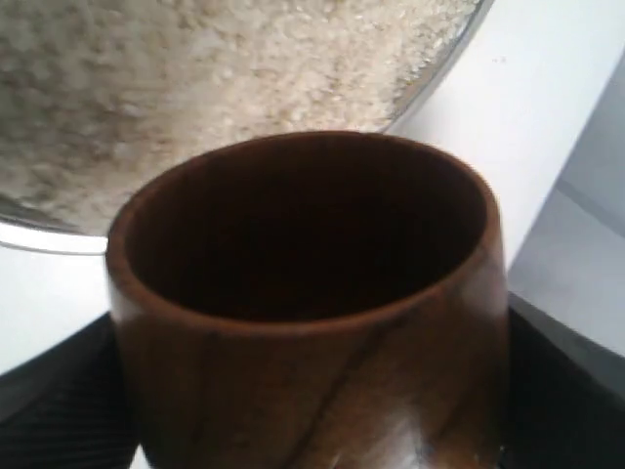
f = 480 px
depth of the steel plate located at (x=447, y=66)
Roughly is fine.
Answer:
20 centimeters
depth of the rice located at (x=194, y=68)
Roughly is fine.
Answer:
13 centimeters
depth of the spot at (x=372, y=325)
Roughly is fine.
Answer:
6 centimeters
depth of the spot at (x=63, y=67)
Roughly is fine.
Answer:
11 centimeters
depth of the wooden cup located at (x=322, y=381)
Roughly is fine.
Answer:
6 centimeters
depth of the spot at (x=533, y=294)
Roughly is fine.
Answer:
69 centimeters
